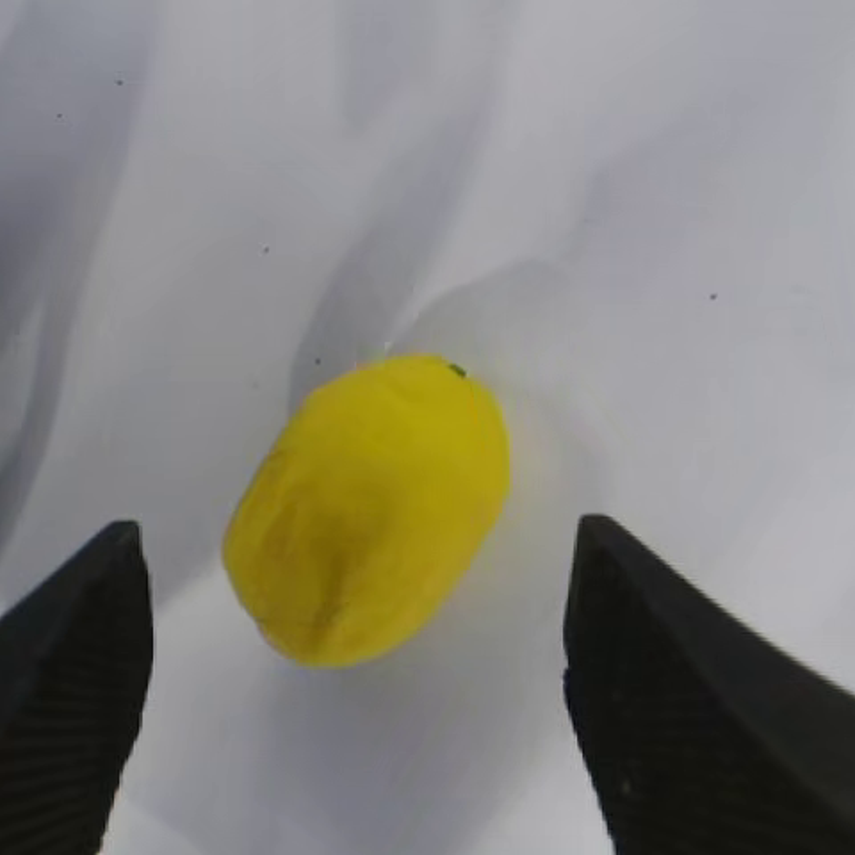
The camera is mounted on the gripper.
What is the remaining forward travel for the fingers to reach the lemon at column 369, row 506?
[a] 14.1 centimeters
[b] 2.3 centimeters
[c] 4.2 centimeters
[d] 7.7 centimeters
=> c
